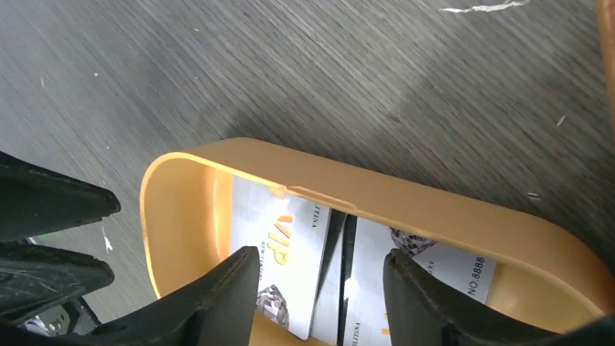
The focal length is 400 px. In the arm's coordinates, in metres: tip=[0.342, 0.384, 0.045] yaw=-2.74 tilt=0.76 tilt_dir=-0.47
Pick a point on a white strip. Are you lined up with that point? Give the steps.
White strip: pixel (483, 8)
Where the gripper would land if lowered straight down: (342, 239)
Error right in the image: about 0.045 m
Error up in the image: about 0.084 m
Image right, in the arm's axes = (cos(yaw), sin(yaw)) = (cos(-2.74), sin(-2.74)) = (-0.920, -0.391)
Image up, in the arm's axes = (-sin(yaw), cos(yaw)) = (0.391, -0.920)
Move = error right * image right + error up * image up = 0.045 * (-0.920, -0.391) + 0.084 * (0.391, -0.920) = (-0.009, -0.095) m
New position = tip + move = (0.342, 0.384) + (-0.009, -0.095) = (0.333, 0.289) m
Length of the move = sqrt((-0.009)^2 + (-0.095)^2) = 0.095 m
Lined up (within 0.02 m)? 0.095 >= 0.02, so no
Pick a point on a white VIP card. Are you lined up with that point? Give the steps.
White VIP card: pixel (278, 221)
Where the gripper would land if lowered straight down: (342, 239)
Error right in the image: about -0.032 m
Error up in the image: about 0.003 m
Image right, in the arm's axes = (cos(yaw), sin(yaw)) = (cos(-2.74), sin(-2.74)) = (-0.920, -0.391)
Image up, in the arm's axes = (-sin(yaw), cos(yaw)) = (0.391, -0.920)
Move = error right * image right + error up * image up = -0.032 * (-0.920, -0.391) + 0.003 * (0.391, -0.920) = (0.031, 0.010) m
New position = tip + move = (0.342, 0.384) + (0.031, 0.010) = (0.373, 0.394) m
Length of the move = sqrt(0.031^2 + 0.010^2) = 0.033 m
Lined up (within 0.02 m)? 0.033 >= 0.02, so no
